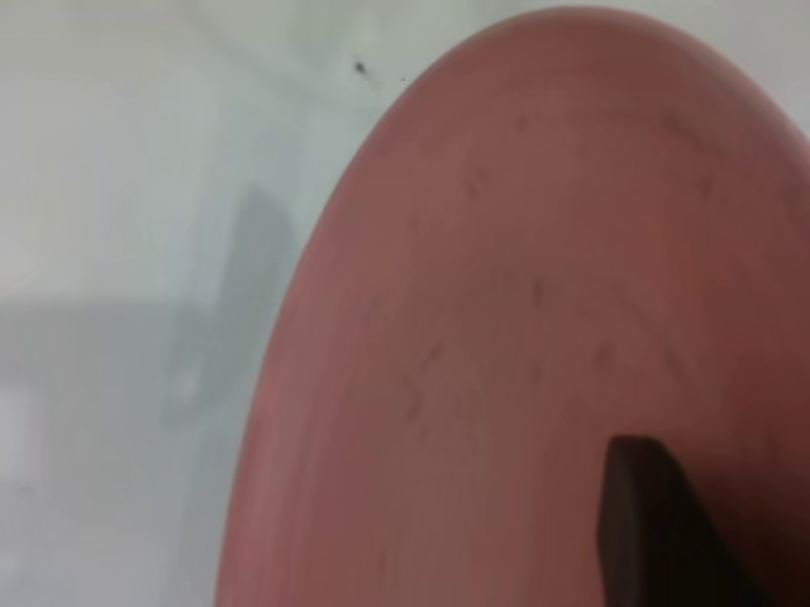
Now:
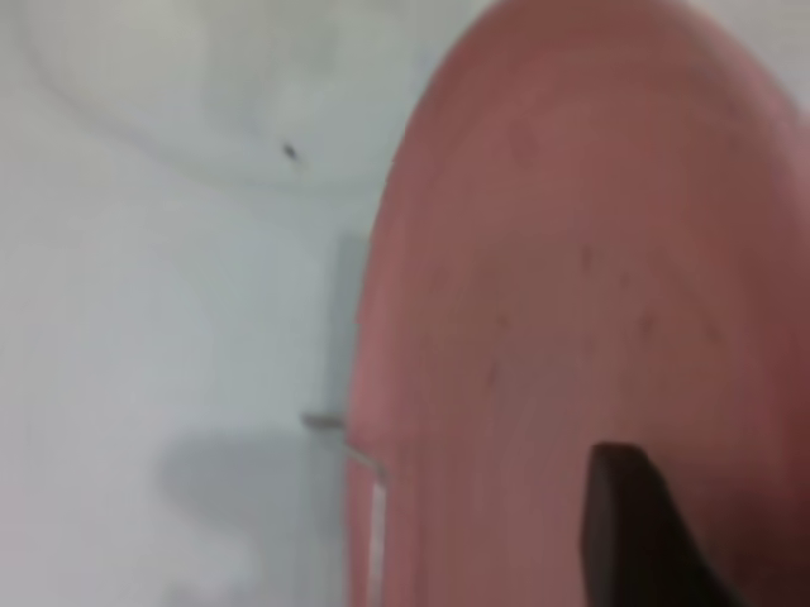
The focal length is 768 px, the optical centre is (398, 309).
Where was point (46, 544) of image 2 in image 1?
[105, 383]
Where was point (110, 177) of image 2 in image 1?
[193, 56]
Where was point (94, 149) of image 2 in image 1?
[181, 26]
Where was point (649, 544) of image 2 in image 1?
on the gripper
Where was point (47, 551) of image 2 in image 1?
[105, 390]
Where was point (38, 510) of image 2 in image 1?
[101, 353]
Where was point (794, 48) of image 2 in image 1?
[764, 54]
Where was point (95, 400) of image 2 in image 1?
[160, 262]
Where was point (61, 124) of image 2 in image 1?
out of view
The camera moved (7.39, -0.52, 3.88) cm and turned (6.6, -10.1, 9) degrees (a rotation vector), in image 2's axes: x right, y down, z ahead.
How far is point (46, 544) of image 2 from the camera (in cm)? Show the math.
In image 1: (105, 383)
Lens distortion: small
With the camera's turn undone = (105, 383) rotated by (-6.6, 10.1, -9) degrees = (268, 501)
Parallax in x = 268 - 46 = 222 px
Pixels from centre = 268 - 398 = -130 px
Depth = (focal length * move right - pixels from centre * move ahead) / parallax = (768 * 7.39 - (-130) * 3.88) / 222 = (5675.52 - (-504.4)) / 222 = 6179.92 / 222 = 27.8 cm
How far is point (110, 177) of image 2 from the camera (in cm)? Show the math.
In image 1: (193, 56)
Lens distortion: small
With the camera's turn undone = (193, 56) rotated by (-6.6, 10.1, -9) degrees = (308, 180)
Parallax in x = 308 - 110 = 198 px
Pixels from centre = 308 - 398 = -90 px
Depth = (focal length * move right - pixels from centre * move ahead) / parallax = (768 * 7.39 - (-90) * 3.88) / 198 = (5675.52 - (-349.2)) / 198 = 6024.72 / 198 = 30.4 cm
